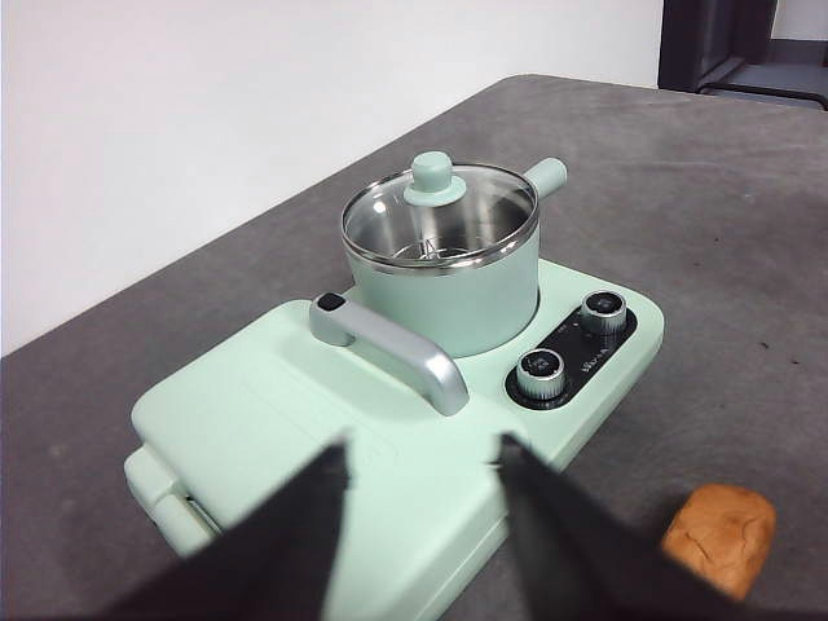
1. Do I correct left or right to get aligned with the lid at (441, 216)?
right
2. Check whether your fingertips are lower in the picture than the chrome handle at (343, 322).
yes
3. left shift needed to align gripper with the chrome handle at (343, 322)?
yes
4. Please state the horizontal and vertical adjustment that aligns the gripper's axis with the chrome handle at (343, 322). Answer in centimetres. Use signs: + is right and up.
(-5.7, -7.8)
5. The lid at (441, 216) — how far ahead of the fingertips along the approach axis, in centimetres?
36.5
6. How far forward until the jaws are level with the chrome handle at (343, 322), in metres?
0.271
